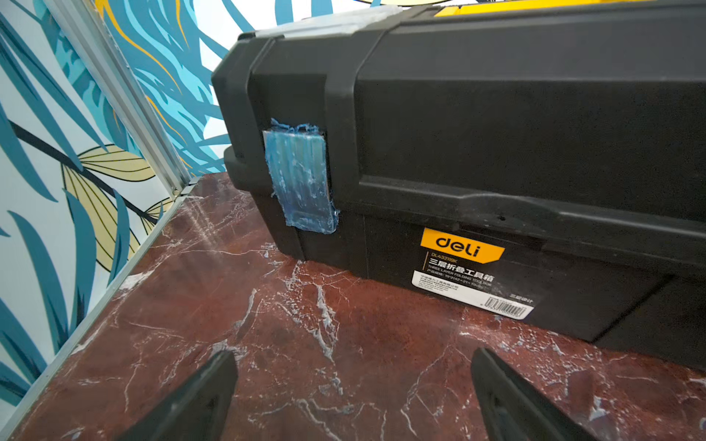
Does the black toolbox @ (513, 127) lie closer than 20 cm to the tips of the claw? True or false? True
